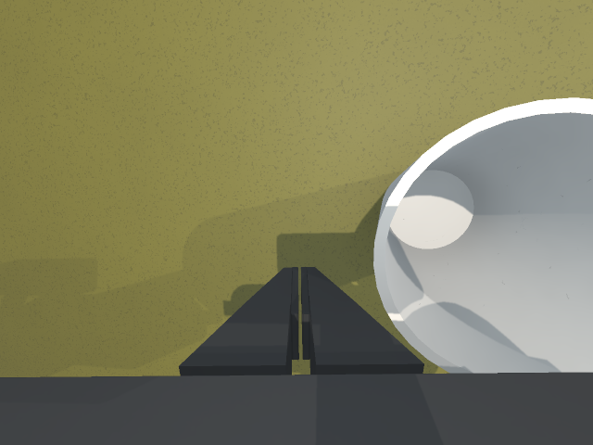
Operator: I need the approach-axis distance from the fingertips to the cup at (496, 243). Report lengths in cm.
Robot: about 2.3 cm
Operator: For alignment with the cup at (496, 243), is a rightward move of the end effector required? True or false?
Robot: true
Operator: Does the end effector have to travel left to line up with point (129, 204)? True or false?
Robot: true
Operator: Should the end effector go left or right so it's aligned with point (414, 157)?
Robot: right
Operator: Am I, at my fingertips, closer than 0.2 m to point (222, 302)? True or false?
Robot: true
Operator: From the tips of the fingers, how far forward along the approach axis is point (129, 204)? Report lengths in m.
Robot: about 0.103 m
